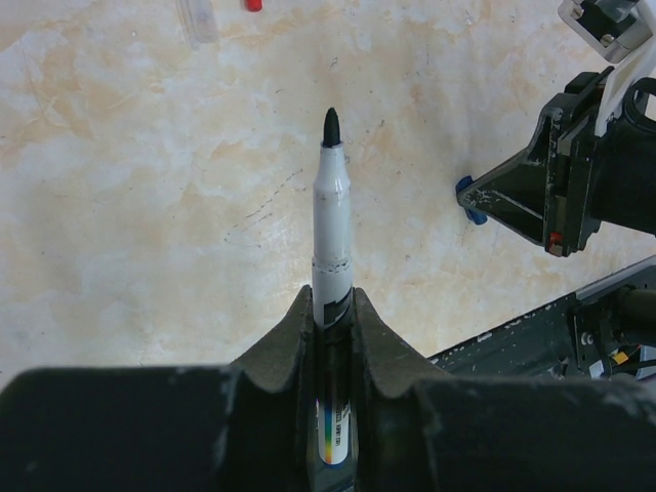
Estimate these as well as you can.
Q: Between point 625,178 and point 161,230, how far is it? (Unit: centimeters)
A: 25 centimeters.
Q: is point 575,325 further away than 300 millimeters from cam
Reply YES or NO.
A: YES.
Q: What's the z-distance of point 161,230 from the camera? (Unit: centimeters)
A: 22 centimeters.
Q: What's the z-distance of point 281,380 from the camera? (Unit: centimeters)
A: 7 centimeters.
